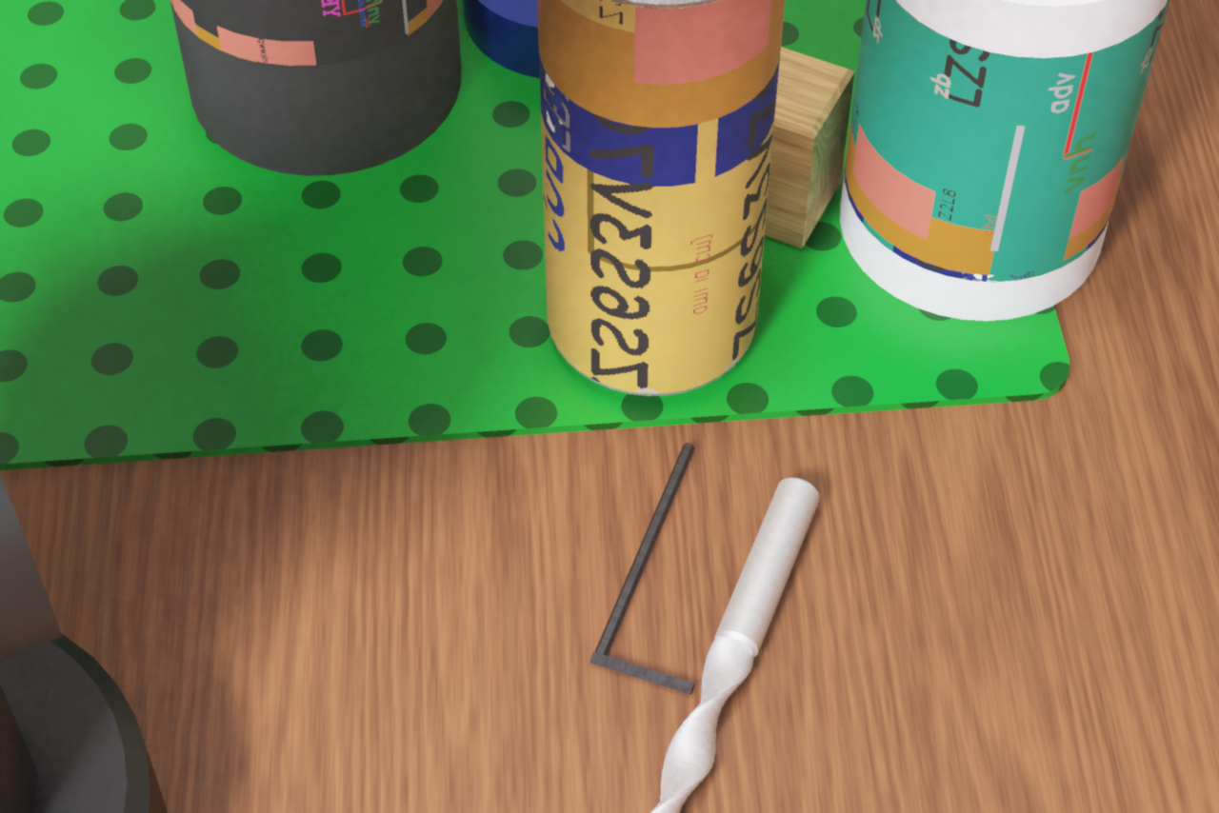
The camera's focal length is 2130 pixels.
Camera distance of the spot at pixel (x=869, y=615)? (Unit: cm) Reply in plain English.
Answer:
Looking through the camera, the spot at pixel (x=869, y=615) is about 49.3 cm away.
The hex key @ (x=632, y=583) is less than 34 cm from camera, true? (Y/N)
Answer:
N
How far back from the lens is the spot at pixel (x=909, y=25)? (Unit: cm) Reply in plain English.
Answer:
From the look of it, the spot at pixel (x=909, y=25) is 48.4 cm from the camera.
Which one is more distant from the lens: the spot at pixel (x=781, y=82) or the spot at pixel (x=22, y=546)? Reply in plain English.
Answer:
Between the spot at pixel (x=781, y=82) and the spot at pixel (x=22, y=546), the greater distance from the camera belongs to the spot at pixel (x=781, y=82).
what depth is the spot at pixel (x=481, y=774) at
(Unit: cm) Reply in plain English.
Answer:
The photo places the spot at pixel (x=481, y=774) at a depth of 46.8 cm.
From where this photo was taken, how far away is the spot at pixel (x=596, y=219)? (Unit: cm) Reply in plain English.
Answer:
The spot at pixel (x=596, y=219) lies at roughly 48.0 cm from the camera.
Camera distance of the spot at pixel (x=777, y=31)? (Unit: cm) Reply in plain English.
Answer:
The camera is separated from the spot at pixel (x=777, y=31) by 45.2 cm.
